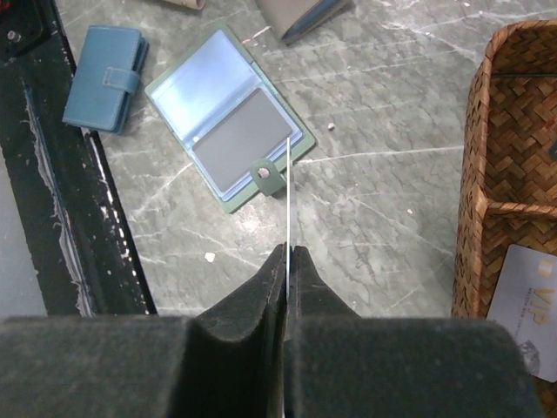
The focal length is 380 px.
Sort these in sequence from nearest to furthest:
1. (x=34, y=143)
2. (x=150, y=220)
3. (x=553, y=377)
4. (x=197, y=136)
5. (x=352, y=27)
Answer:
1. (x=553, y=377)
2. (x=352, y=27)
3. (x=197, y=136)
4. (x=150, y=220)
5. (x=34, y=143)

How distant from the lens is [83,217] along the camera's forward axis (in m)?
0.410

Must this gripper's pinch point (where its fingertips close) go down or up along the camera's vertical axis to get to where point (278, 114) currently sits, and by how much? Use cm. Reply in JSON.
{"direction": "up", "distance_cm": 10.1}

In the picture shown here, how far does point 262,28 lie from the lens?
0.357m

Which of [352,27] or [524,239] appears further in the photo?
[352,27]

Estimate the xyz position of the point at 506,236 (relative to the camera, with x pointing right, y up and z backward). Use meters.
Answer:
(0.170, -0.020, -0.269)

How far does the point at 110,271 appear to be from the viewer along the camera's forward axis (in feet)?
1.283

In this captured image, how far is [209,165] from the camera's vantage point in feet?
1.155

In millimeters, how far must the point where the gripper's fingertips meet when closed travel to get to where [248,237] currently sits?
196

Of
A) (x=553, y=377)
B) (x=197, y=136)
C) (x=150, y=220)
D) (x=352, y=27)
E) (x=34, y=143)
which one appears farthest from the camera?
(x=34, y=143)

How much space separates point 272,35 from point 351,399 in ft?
1.211

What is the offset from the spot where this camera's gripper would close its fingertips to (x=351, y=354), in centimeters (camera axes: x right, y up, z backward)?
(0.1, 0.6, 11.9)

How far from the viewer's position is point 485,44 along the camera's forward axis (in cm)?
28.7

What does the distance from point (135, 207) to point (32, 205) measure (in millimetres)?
133

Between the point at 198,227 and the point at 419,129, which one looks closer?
the point at 419,129

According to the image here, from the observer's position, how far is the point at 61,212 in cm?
41.5

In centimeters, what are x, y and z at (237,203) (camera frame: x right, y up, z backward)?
(-3.7, 0.5, -34.6)

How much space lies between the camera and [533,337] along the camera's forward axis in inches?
10.10

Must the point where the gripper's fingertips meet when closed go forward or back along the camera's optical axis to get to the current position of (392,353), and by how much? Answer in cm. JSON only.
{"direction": "back", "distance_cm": 11.9}

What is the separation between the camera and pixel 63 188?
421 mm

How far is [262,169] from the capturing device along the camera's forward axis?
0.319 m

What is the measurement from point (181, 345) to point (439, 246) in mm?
287

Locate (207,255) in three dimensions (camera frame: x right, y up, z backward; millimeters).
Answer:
(-65, -43, -356)

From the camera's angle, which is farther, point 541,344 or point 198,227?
point 198,227

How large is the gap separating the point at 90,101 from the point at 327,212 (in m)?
0.265

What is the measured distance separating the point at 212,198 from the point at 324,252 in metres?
0.118

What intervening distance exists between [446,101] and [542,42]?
7.9 centimetres
